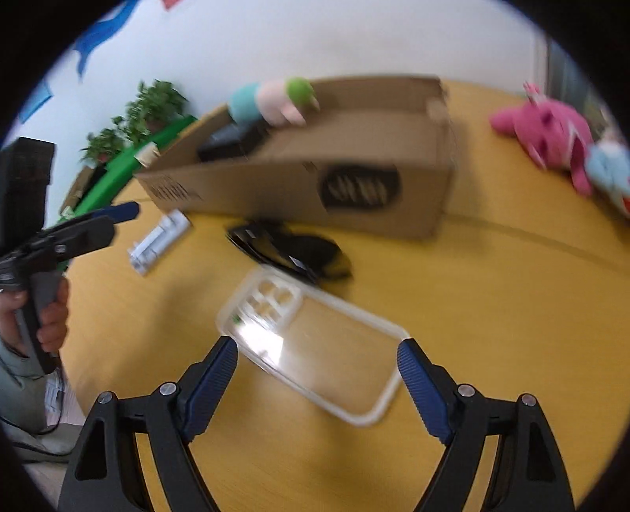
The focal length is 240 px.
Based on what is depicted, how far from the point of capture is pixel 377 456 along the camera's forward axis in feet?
0.375

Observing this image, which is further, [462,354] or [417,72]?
[417,72]

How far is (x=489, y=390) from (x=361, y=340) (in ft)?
0.328

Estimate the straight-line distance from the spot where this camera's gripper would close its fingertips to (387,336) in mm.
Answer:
56

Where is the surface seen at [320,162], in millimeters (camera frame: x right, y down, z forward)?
(2, -73, 152)

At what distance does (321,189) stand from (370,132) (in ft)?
0.740

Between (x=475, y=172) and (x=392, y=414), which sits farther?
(x=475, y=172)

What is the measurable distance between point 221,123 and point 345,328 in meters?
0.475

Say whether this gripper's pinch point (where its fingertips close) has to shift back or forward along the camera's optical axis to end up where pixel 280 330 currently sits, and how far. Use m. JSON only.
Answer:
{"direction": "forward", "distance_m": 0.050}

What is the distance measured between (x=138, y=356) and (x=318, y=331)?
0.194m

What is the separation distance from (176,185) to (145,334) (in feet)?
0.579

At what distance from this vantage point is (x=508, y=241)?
175mm

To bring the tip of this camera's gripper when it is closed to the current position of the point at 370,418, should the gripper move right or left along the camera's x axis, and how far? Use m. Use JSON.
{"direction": "right", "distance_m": 0.032}

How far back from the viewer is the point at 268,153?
1.153 feet

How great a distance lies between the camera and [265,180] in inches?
7.45

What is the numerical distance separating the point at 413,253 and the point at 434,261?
0.065 feet

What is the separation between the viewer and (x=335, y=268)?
200 mm

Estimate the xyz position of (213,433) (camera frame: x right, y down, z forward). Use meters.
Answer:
(-0.077, 0.121, 0.139)

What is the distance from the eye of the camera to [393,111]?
1.204ft

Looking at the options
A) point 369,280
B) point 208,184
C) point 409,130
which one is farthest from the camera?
point 409,130

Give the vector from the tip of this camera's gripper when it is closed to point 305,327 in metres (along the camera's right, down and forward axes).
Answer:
(-0.010, 0.005, 0.047)

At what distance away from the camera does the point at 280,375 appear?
0.520 ft

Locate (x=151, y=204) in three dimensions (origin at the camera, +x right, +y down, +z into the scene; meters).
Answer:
(-0.326, -0.130, 0.384)

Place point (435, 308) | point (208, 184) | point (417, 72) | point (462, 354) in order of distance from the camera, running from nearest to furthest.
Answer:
point (462, 354) → point (435, 308) → point (208, 184) → point (417, 72)

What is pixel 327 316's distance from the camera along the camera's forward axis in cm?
17.8

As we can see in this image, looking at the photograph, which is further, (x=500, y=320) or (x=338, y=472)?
(x=500, y=320)

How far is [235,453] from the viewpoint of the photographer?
12.8 centimetres
